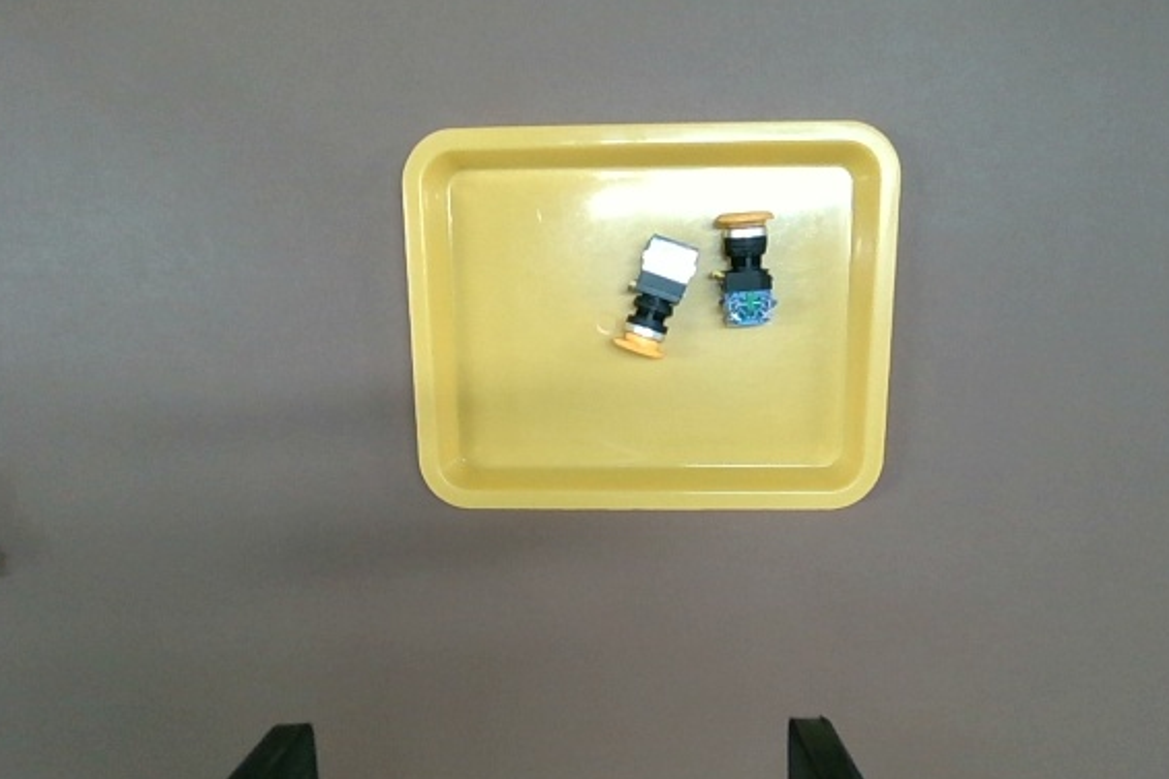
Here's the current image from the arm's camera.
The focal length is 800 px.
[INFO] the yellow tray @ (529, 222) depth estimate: 22.2 in
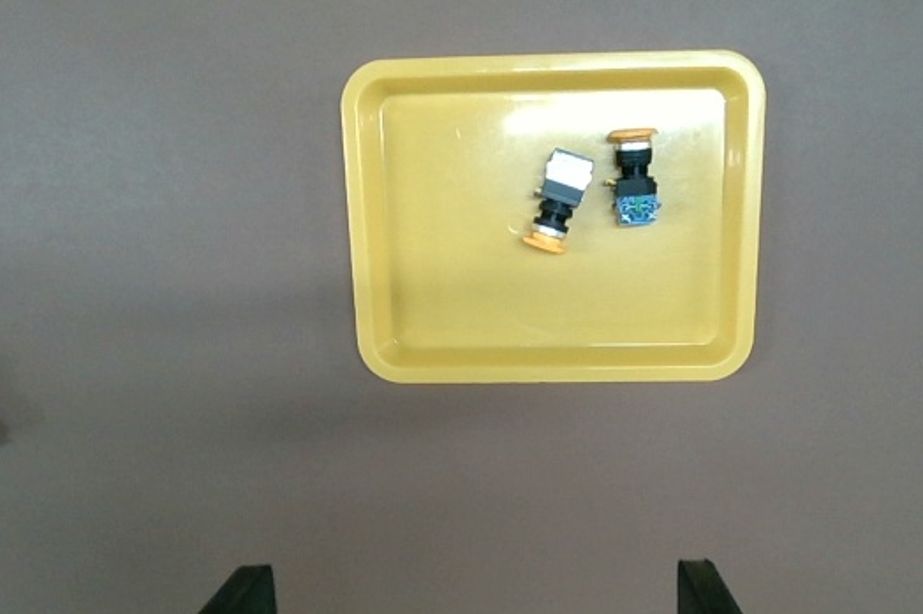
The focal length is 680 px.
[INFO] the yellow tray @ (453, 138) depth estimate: 22.2 in
